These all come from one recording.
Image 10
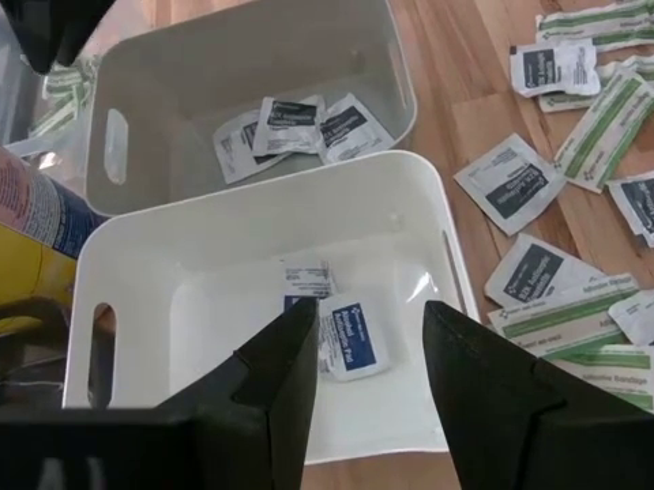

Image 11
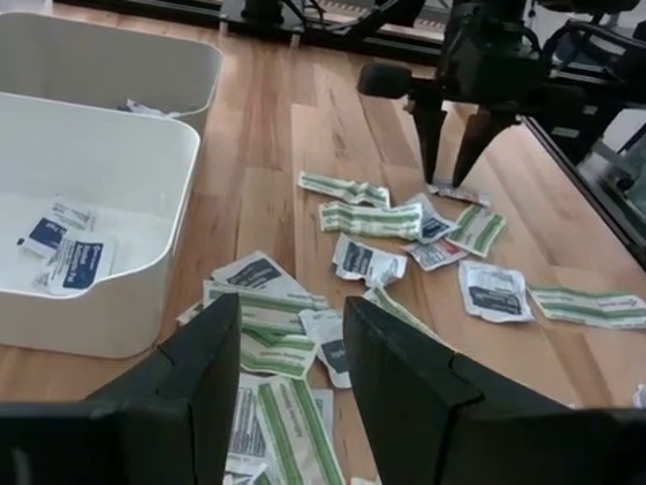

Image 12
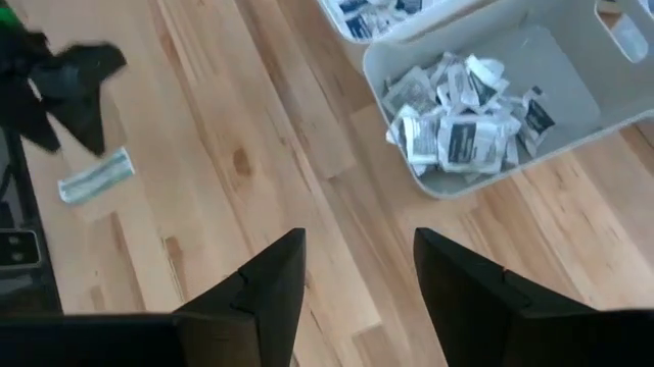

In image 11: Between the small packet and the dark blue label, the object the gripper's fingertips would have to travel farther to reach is the small packet.
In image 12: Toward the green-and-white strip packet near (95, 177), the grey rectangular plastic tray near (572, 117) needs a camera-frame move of 0.49 m to the left, 0.05 m down and 0.08 m forward.
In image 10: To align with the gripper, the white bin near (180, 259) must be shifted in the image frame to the right.
